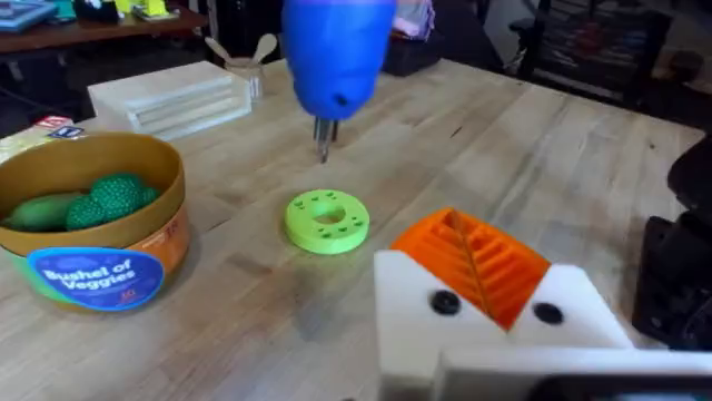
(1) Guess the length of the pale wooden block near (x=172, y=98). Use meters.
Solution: 0.221 meters.
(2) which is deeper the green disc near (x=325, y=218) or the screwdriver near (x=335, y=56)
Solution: The green disc.
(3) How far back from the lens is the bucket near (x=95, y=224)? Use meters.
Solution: 0.275 meters.
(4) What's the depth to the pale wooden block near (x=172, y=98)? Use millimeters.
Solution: 545 millimeters.
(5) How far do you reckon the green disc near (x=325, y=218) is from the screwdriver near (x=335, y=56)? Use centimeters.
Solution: 28.7 centimeters.
